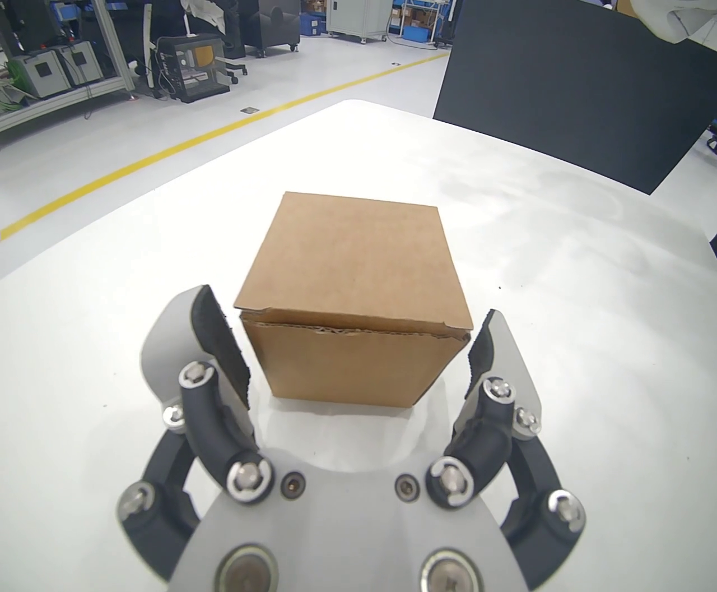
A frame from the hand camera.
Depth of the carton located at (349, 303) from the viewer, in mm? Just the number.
96
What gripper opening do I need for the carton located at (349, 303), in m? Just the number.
0.083
